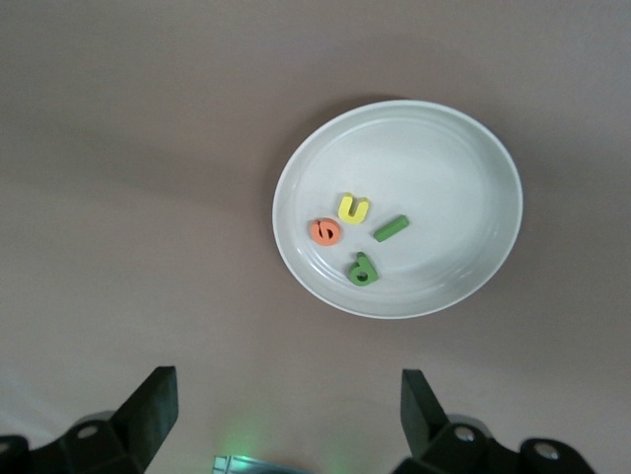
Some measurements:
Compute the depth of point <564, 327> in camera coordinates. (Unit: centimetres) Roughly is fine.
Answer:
38 centimetres
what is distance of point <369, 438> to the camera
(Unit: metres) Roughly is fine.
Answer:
0.50 metres
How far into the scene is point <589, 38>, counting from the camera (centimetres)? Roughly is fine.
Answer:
25 centimetres
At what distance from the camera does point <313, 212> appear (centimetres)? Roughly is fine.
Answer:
33 centimetres
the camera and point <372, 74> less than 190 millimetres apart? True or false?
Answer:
false
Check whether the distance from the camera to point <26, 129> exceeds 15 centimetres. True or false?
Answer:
true
